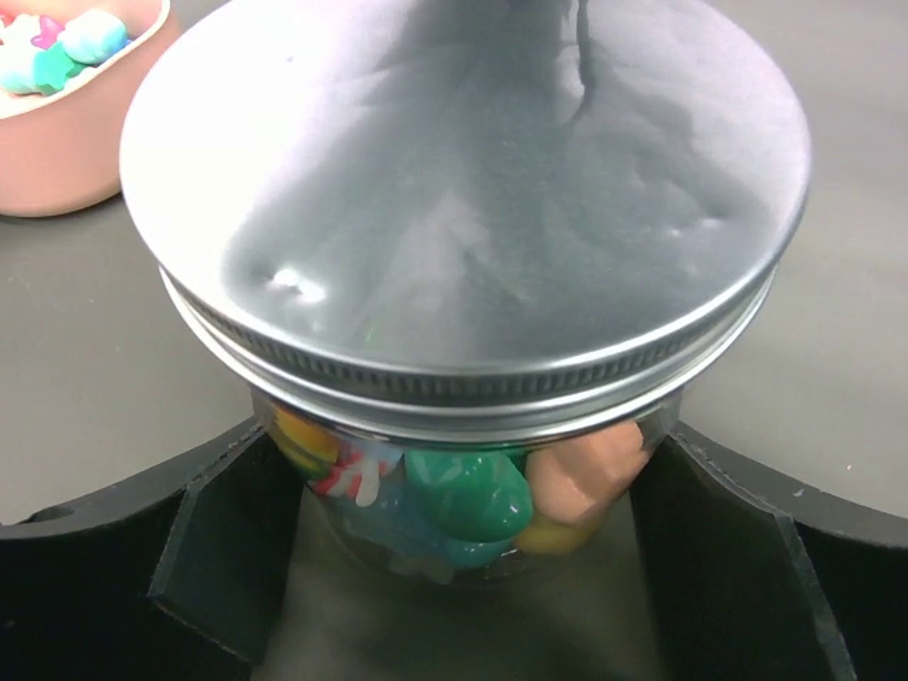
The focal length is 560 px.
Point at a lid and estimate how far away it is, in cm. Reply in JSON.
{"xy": [446, 220], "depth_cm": 6.3}
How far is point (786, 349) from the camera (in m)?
0.14
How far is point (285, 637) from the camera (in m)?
0.11
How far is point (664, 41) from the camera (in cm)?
7.8
